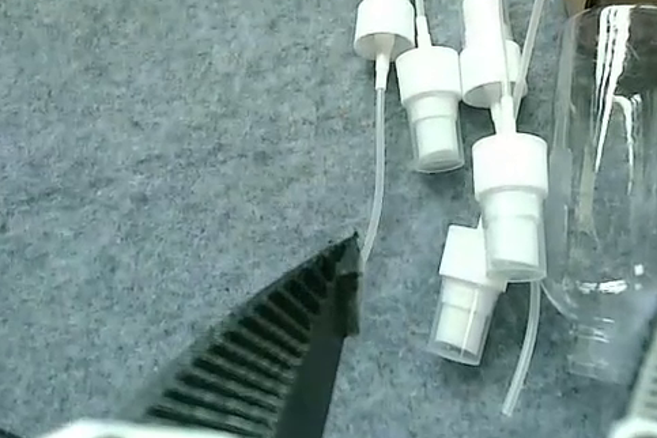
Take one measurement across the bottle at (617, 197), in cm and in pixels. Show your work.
Actual size ≈ 11.6 cm
Endpoints: (611, 380), (624, 6)
Size in pixels = √((624 - 611)² + (380 - 6)²) = 374 px
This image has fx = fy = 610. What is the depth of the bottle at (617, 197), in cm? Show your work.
Distance = focal length × actual size / size in pixels = 610 × 11.6 / 374 = 18.9 cm
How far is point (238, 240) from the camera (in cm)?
22.9
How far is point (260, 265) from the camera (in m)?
0.224
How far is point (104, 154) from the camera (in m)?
0.252
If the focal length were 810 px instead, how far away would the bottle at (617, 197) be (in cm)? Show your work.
Distance = focal length × actual size / size in pixels = 810 × 11.6 / 374 = 25.1 cm
